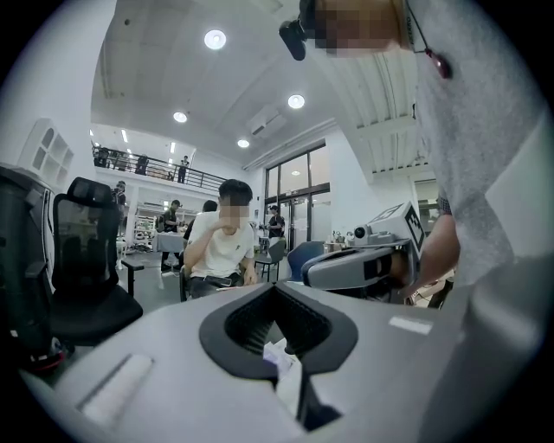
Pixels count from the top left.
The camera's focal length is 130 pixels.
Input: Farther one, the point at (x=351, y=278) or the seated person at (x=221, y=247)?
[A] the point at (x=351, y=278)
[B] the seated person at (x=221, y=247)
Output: [B]
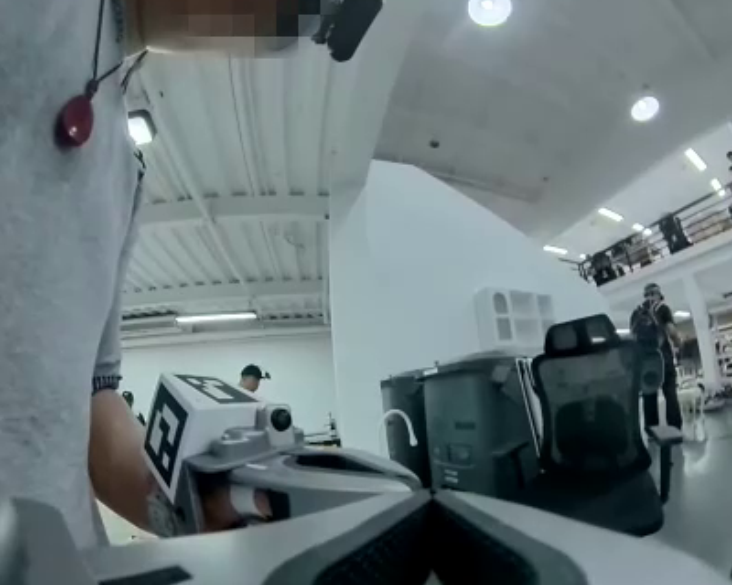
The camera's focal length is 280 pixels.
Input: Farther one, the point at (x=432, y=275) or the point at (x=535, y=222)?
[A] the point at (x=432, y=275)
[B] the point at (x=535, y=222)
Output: [B]
